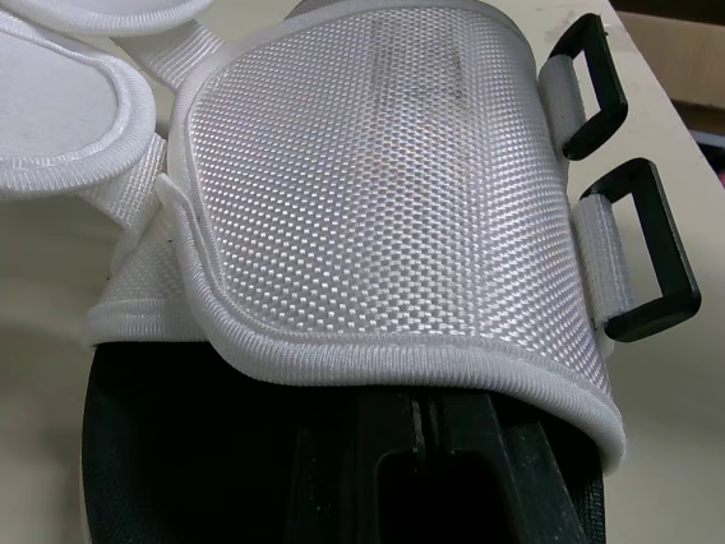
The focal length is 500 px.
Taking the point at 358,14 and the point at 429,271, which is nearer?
the point at 429,271

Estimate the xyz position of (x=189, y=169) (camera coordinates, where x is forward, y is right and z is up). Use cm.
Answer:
(9.6, -3.4, 2.0)

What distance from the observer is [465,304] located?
71mm

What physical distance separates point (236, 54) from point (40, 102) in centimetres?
4.4

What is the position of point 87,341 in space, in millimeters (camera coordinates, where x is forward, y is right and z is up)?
(97, -54, -14)

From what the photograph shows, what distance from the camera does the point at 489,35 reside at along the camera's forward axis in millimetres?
108

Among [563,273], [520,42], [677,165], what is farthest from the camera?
[677,165]

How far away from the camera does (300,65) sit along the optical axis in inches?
4.22

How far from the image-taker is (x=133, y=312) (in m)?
0.093

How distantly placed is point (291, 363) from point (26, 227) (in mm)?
121

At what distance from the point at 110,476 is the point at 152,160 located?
0.210 ft

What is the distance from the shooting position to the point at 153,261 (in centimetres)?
9.7

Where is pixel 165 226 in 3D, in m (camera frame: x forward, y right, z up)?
(0.103, -0.041, 0.009)

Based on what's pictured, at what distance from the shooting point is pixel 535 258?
3.27 inches

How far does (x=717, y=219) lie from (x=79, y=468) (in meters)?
0.214

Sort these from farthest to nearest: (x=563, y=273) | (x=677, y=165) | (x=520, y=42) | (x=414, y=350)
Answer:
(x=677, y=165), (x=520, y=42), (x=563, y=273), (x=414, y=350)

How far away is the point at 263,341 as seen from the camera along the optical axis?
0.071 m

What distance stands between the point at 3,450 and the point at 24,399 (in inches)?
0.45

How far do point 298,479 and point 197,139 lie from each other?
0.070 metres

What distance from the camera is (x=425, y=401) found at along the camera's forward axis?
2.53 inches

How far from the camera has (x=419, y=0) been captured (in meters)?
0.110
